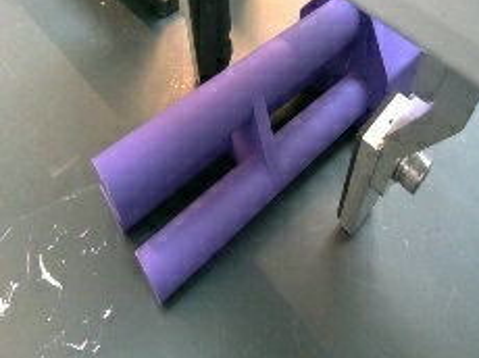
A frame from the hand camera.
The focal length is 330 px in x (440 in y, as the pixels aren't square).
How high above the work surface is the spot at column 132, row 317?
It's 0.0 cm up.
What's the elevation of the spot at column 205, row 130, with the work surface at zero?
It's 3.6 cm up.
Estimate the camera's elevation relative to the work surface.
The camera is at 10.8 cm.
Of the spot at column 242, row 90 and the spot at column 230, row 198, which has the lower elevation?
It's the spot at column 230, row 198.
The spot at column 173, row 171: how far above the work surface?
Its height is 3.1 cm.
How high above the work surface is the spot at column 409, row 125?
Its height is 4.2 cm.
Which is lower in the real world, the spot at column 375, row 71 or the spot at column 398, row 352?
The spot at column 398, row 352 is lower.
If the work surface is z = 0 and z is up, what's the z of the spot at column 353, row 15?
It's 4.1 cm up.
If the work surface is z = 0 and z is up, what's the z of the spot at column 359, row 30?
Its height is 3.6 cm.
